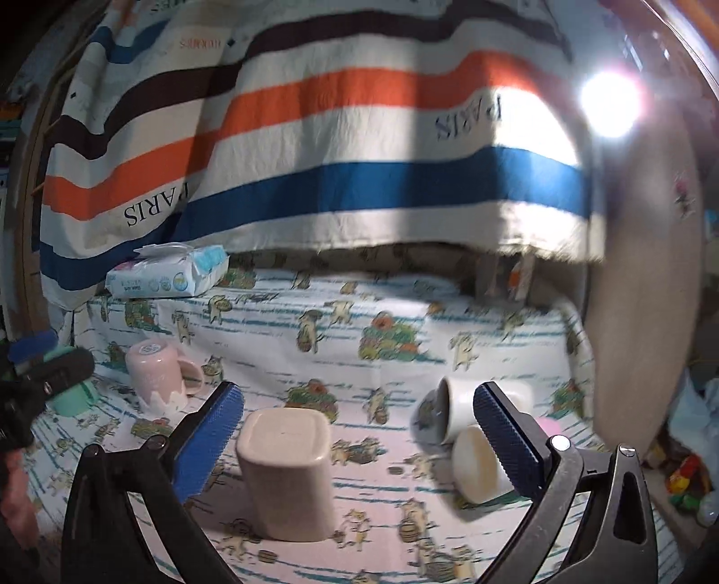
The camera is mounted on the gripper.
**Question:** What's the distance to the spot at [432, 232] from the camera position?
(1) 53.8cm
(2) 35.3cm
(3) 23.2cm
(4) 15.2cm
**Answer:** (2) 35.3cm

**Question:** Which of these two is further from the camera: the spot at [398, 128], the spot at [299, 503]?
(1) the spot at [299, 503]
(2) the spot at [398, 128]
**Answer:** (2) the spot at [398, 128]

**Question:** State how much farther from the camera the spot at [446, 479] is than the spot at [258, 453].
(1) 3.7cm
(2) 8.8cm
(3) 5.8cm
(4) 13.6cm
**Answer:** (2) 8.8cm

